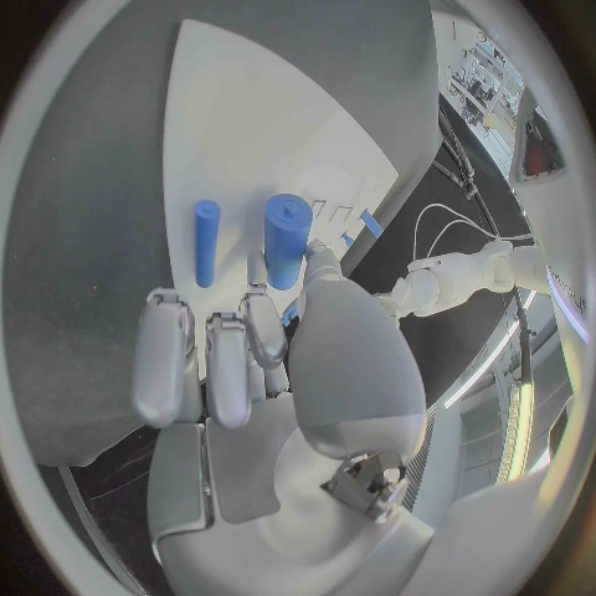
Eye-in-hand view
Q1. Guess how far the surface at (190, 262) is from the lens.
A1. approximately 10.3 cm

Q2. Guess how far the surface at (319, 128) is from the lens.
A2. approximately 9.5 cm

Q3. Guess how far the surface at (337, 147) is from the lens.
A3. approximately 11.9 cm

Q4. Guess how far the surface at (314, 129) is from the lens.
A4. approximately 9.4 cm

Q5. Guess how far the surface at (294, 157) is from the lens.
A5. approximately 10.2 cm

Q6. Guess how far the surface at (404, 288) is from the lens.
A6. approximately 33.2 cm

